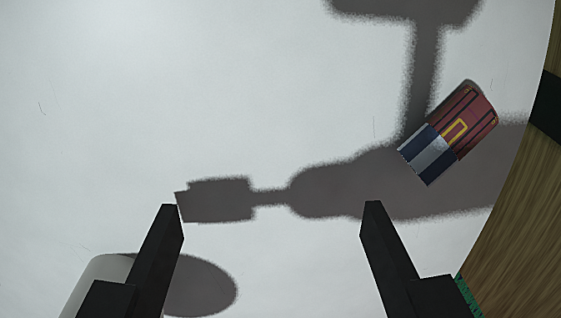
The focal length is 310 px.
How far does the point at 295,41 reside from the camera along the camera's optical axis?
0.391ft

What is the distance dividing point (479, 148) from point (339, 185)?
0.094 metres

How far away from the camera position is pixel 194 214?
0.162 meters

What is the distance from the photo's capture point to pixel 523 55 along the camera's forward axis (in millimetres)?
132

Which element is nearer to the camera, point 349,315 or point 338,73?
point 338,73

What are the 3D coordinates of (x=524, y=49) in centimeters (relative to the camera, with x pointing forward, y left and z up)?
(13.0, -14.1, 6.1)

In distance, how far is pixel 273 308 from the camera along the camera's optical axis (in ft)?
0.740

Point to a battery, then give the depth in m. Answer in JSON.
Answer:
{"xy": [449, 134], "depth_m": 0.128}

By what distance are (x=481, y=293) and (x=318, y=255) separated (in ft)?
1.908

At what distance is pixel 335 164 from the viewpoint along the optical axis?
155 millimetres

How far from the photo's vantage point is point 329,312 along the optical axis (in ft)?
0.792

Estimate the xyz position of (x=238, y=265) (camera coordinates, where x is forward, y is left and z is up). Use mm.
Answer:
(190, 27, -68)

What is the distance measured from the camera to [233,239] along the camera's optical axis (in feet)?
0.578

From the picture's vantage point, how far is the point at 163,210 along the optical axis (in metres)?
0.138

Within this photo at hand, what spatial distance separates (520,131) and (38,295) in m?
0.406

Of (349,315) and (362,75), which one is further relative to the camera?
(349,315)

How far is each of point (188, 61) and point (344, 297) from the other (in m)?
0.209
